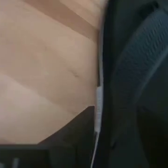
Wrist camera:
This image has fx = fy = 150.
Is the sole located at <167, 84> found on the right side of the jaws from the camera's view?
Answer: yes
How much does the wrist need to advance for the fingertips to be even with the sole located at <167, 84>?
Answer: 4.2 centimetres
